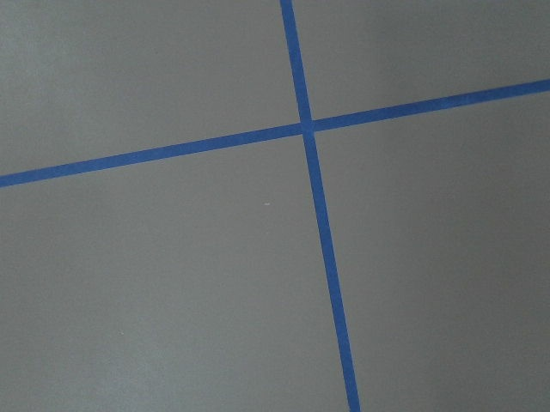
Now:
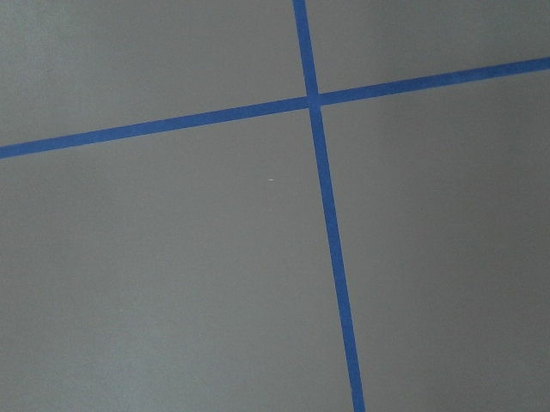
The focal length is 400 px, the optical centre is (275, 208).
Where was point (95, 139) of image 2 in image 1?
[95, 167]
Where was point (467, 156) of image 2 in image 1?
[460, 179]
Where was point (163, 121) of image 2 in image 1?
[161, 149]
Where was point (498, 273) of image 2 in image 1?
[494, 294]
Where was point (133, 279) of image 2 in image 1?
[133, 303]
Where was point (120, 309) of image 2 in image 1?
[121, 333]
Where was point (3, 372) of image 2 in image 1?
[8, 396]
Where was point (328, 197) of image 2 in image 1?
[324, 221]
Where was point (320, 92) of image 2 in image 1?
[313, 119]
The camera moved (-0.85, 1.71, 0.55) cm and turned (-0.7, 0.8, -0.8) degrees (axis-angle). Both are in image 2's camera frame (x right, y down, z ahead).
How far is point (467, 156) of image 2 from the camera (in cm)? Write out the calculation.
In image 1: (460, 179)
Lens distortion: small
Corrected for the turn = (460, 179) rotated by (0.7, -0.8, 0.8) degrees = (454, 177)
Shift in y = 177 − 156 = 21 px
Pixels from centre = 177 − 208 = -31 px
Depth = (focal length × move down − pixels from centre × move ahead) ÷ shift = (400 × 1.71 − (-31) × 0.55) ÷ 21 = (684 − (-17.05)) ÷ 21 = 701.05 ÷ 21 = 33.4 cm
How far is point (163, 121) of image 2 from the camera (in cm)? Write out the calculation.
In image 1: (161, 149)
Lens distortion: small
Corrected for the turn = (161, 149) rotated by (0.7, -0.8, 0.8) degrees = (156, 142)
Shift in y = 142 − 121 = 21 px
Pixels from centre = 142 − 208 = -66 px
Depth = (focal length × move down − pixels from centre × move ahead) ÷ shift = (400 × 1.71 − (-66) × 0.55) ÷ 21 = (684 − (-36.3)) ÷ 21 = 720.3 ÷ 21 = 34.3 cm
